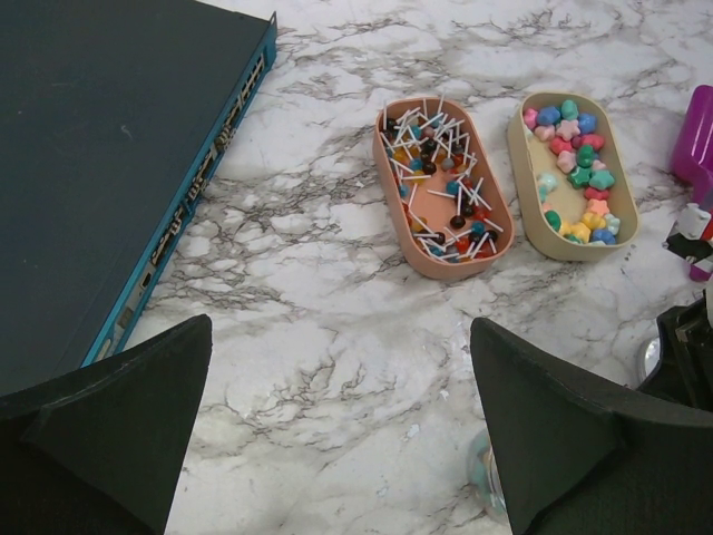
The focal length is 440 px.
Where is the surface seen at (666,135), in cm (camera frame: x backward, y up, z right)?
(-52.7, 16.8, 37.4)

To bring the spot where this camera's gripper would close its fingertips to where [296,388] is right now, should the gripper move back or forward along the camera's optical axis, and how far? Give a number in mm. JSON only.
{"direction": "forward", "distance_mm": 221}

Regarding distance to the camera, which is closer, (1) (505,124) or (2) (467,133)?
(2) (467,133)

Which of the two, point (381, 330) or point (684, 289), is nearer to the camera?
point (381, 330)

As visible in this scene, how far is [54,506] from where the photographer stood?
2.89 inches

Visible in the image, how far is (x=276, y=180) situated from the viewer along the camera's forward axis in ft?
1.47

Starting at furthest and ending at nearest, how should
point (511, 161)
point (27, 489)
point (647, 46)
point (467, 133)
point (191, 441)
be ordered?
point (647, 46) → point (511, 161) → point (467, 133) → point (191, 441) → point (27, 489)

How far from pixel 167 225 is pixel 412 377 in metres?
0.25

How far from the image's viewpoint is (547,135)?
0.48m

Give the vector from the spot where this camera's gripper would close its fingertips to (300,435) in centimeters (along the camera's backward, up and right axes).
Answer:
(-20.7, -11.4, -4.2)

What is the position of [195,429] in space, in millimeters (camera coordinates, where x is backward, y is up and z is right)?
(-350, -126, -133)

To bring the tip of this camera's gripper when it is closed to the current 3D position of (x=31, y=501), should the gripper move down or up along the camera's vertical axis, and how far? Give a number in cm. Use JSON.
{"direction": "down", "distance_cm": 1.7}

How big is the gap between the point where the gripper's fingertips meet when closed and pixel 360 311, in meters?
0.25

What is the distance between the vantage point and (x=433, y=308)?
41.0 centimetres

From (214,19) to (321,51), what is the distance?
124 millimetres

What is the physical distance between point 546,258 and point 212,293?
0.33 metres

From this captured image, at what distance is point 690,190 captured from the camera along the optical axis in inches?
19.58

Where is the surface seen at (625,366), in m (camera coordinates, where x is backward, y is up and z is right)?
(-0.408, -0.088, 0.250)

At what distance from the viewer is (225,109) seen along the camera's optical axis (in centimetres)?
42.3

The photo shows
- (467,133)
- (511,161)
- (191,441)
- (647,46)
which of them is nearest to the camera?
(191,441)

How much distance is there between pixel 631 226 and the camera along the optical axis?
42.6 centimetres

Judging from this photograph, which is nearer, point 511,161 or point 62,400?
point 62,400

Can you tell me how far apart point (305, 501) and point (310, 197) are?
0.28m

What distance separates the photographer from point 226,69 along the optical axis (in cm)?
44.0

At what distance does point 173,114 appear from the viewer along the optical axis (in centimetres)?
41.2

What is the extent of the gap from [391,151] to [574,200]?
204 millimetres

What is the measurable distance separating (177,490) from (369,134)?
0.38 meters
